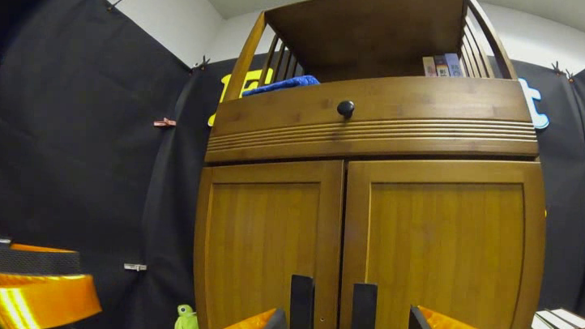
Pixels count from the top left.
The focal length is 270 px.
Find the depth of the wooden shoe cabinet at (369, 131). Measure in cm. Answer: It's about 36.1 cm away.
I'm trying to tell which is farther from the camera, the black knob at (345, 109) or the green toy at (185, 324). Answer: The more distant is the green toy.
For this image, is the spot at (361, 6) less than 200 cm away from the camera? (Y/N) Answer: Y
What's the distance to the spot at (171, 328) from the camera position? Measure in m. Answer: Around 0.819 m.
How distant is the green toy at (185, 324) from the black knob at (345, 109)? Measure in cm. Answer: That's roughly 63.5 cm.
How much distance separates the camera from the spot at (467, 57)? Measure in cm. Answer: That's 58.8 cm.
